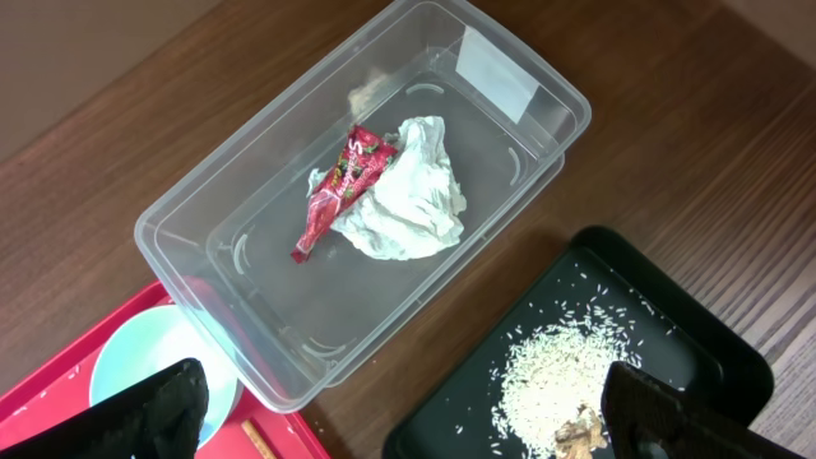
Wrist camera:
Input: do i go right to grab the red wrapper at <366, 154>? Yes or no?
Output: No
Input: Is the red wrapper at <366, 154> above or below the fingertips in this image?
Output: The red wrapper at <366, 154> appears above the fingertips in the image.
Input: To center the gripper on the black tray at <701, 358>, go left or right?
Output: Right, I think.
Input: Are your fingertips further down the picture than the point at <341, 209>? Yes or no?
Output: Yes.
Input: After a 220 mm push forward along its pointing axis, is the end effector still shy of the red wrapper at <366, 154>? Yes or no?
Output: Yes
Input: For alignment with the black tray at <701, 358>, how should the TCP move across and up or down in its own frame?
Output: It's 261 mm right and 183 mm down in the gripper's frame.
